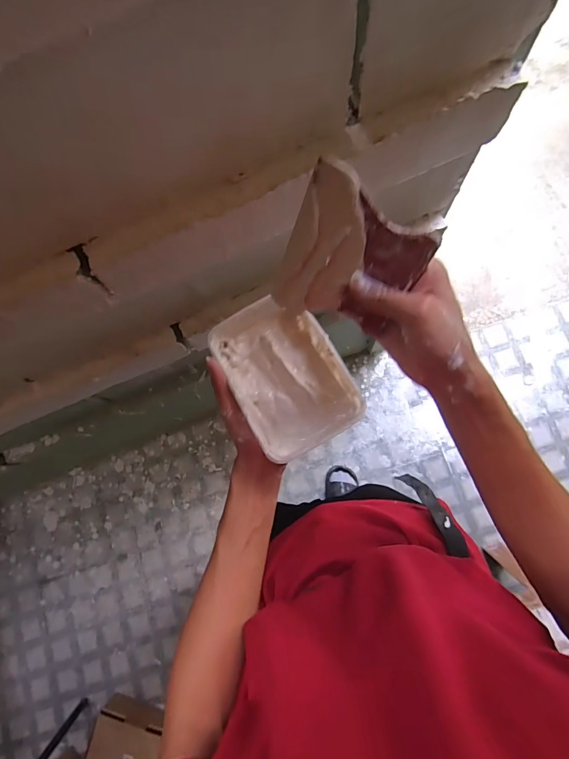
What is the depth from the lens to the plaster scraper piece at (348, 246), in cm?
31.0
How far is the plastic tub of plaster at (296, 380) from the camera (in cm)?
42.2
